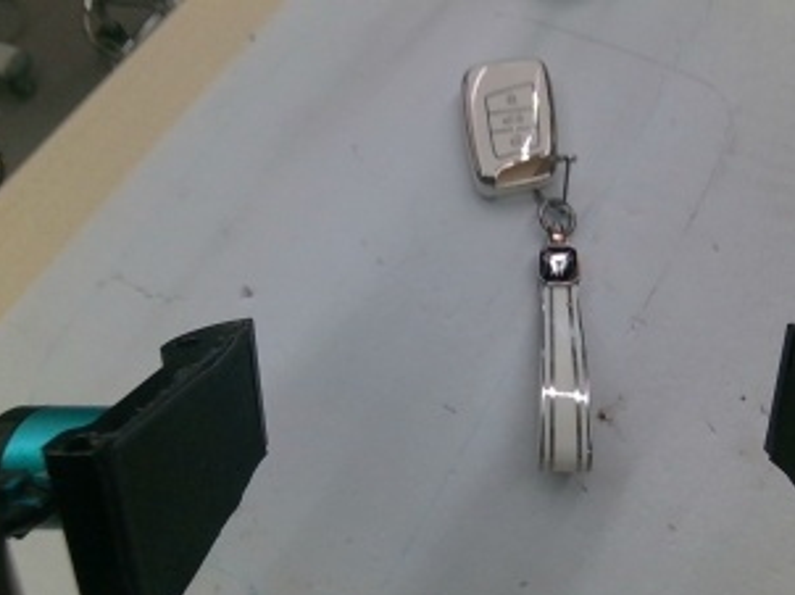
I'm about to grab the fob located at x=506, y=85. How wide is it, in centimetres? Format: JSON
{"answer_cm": 3.8}
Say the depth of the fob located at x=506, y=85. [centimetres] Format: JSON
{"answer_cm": 25.8}
